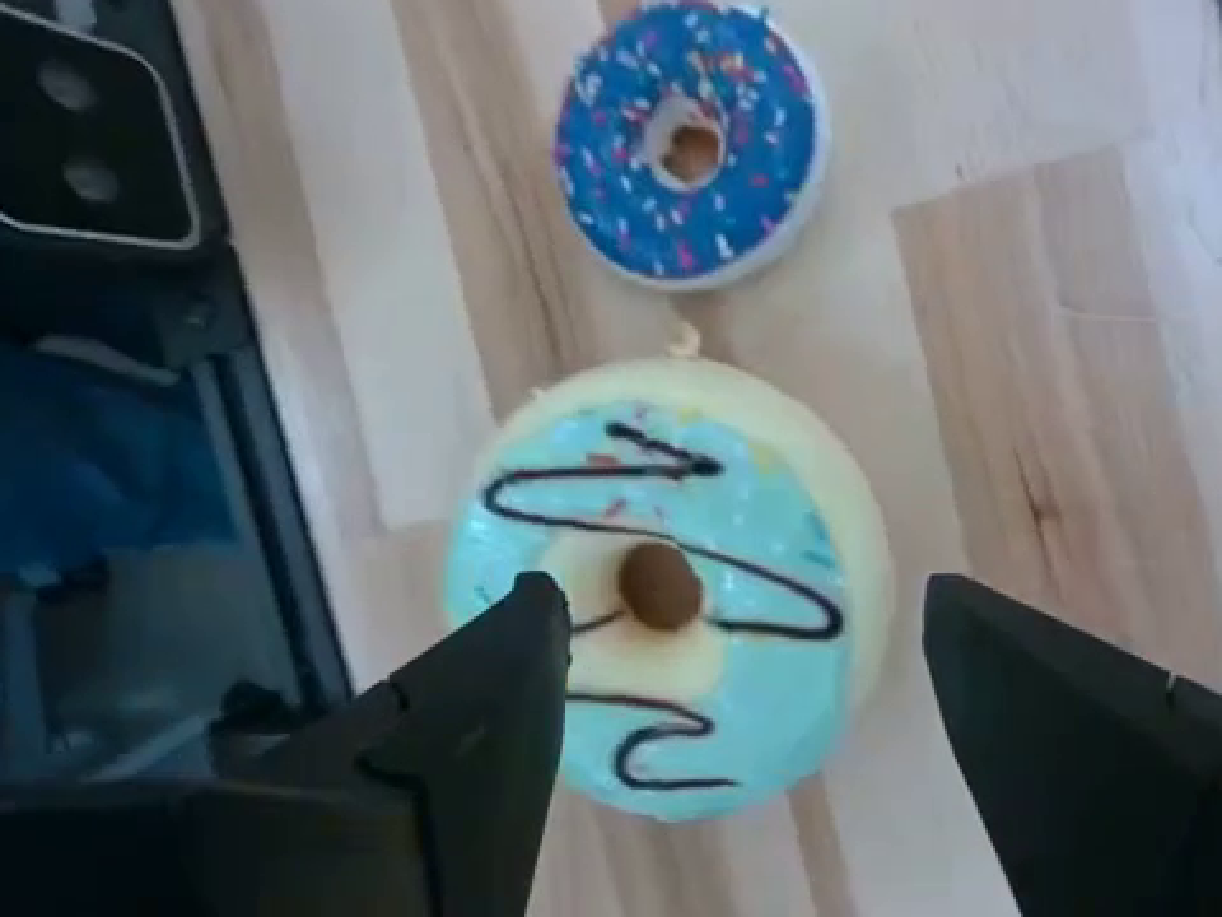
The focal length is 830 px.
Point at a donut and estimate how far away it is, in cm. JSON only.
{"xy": [693, 141], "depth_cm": 14.0}
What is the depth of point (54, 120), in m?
0.146
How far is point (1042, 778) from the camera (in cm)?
7.9
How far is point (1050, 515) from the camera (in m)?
0.146
